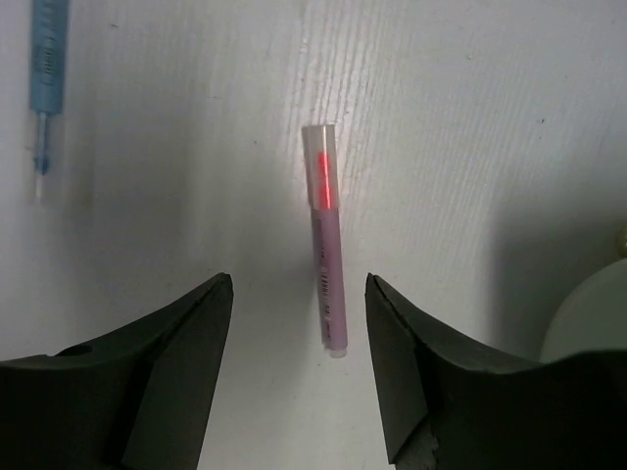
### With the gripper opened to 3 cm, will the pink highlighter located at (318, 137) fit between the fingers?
Yes.

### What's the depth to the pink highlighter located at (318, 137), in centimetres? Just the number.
17.9

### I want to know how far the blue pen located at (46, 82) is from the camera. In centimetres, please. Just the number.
15.3

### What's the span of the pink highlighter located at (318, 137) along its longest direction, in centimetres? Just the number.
12.4

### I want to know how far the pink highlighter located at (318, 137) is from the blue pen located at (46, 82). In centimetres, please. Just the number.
11.4

